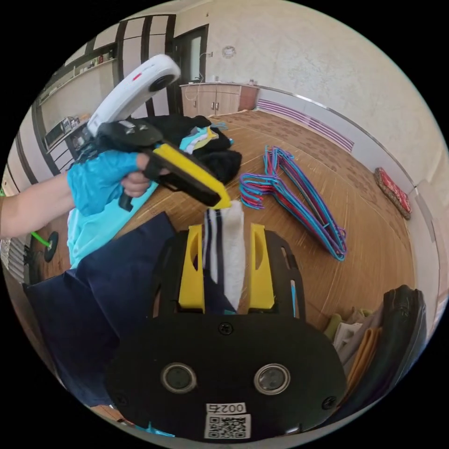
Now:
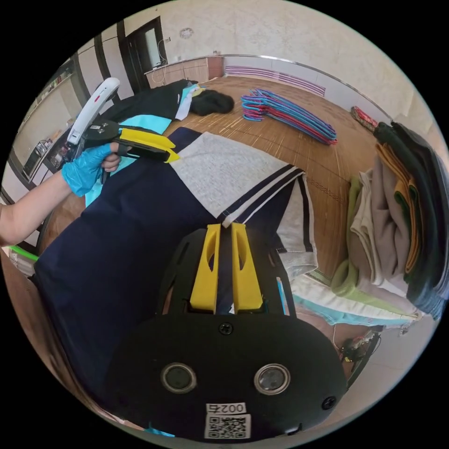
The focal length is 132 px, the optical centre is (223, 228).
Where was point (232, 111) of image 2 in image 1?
[232, 181]
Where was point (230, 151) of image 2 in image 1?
hidden
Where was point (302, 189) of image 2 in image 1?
hidden
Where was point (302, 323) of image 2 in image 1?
on the gripper
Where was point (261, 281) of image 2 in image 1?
on the gripper
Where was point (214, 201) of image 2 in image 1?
hidden
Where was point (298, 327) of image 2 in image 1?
on the gripper
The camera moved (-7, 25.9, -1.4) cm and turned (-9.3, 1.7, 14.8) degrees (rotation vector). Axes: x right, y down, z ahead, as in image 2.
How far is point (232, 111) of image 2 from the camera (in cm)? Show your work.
In image 1: (232, 181)
Lens distortion: too large to triangulate
Depth by eye ≈ 43.4 cm
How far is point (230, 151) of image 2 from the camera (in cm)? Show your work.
In image 1: hidden, so can't triangulate
Depth by eye ≈ 28.7 cm
